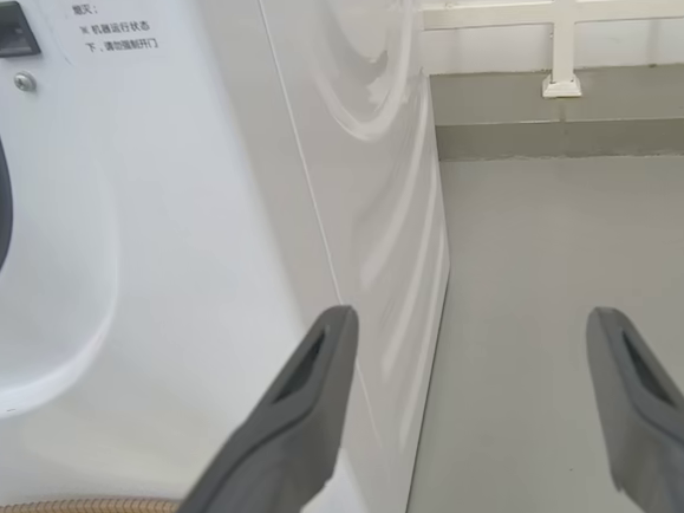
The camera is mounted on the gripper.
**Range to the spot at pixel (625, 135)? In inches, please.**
Around 37.4 in

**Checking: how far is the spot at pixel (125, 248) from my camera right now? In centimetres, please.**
Around 31.2 cm

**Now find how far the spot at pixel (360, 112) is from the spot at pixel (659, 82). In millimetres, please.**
Around 907 mm

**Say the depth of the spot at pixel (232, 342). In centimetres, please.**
Around 33.9 cm

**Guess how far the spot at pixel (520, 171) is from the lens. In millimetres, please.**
Around 992 mm

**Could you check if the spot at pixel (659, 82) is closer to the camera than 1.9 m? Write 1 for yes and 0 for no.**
1

